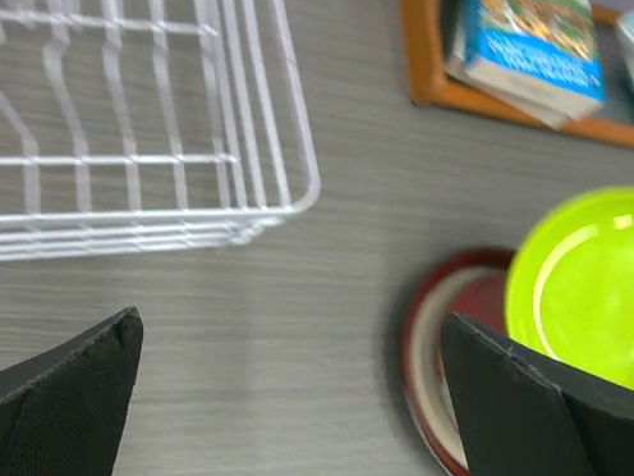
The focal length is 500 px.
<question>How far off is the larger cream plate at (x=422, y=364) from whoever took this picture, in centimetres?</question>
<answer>approximately 37.3 cm</answer>
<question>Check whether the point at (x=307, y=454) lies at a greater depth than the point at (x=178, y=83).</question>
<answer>no</answer>
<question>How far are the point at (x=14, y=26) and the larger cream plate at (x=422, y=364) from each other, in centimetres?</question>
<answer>approximately 38.4 cm</answer>
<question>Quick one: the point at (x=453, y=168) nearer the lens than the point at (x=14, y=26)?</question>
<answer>no</answer>
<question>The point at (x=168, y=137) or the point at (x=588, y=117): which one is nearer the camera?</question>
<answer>the point at (x=168, y=137)</answer>
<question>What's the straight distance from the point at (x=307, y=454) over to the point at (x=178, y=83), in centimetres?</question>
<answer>approximately 28.9 cm</answer>
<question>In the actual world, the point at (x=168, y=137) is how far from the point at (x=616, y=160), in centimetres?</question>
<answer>approximately 47.2 cm</answer>
